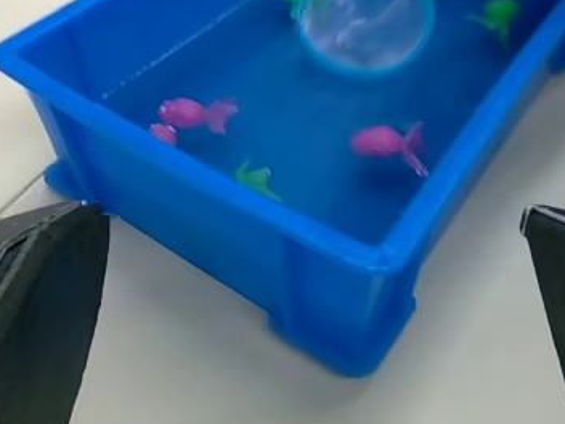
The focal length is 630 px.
**Question:** How far away does pixel <4, 304> sit from the point where this was shot? (in centimeters) Round it.
**Answer:** 7 cm

**Question:** Compare the depth of pixel <532, 190> and pixel <430, 373>; which is closer to the camera?
**Answer:** Pixel <430, 373>

**Question:** Of pixel <175, 163> and pixel <79, 224>, which sits deeper in the scene?
**Answer:** Pixel <175, 163>

**Question:** Who's farther from the camera here, pixel <145, 73> or pixel <528, 61>?
**Answer:** Pixel <145, 73>

**Question:** Work out how far pixel <175, 163> is from pixel <532, 190>. (in centimeters) Round it.
**Answer:** 18 cm

